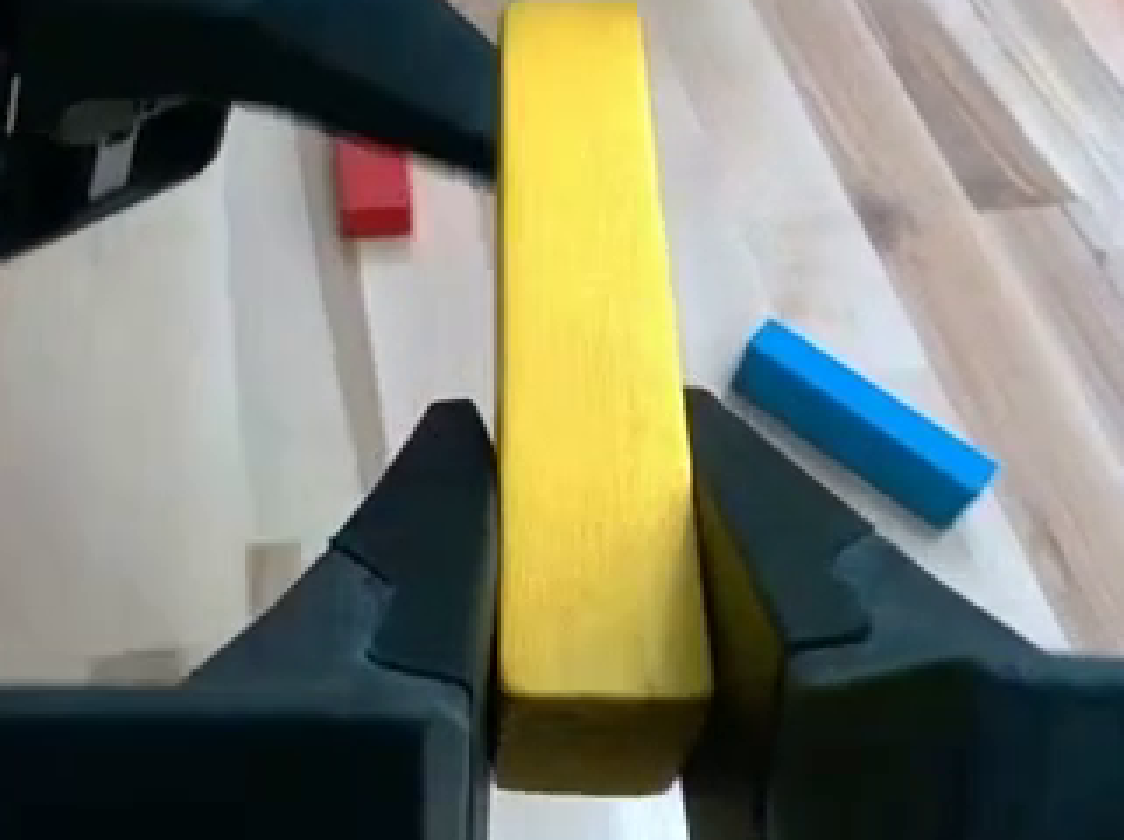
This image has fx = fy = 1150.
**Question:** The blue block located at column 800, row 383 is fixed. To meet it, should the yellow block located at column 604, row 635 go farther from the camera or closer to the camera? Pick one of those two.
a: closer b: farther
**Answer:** b

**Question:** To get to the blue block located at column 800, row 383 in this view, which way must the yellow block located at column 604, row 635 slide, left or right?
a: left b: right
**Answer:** b

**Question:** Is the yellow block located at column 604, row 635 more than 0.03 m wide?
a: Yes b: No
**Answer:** b

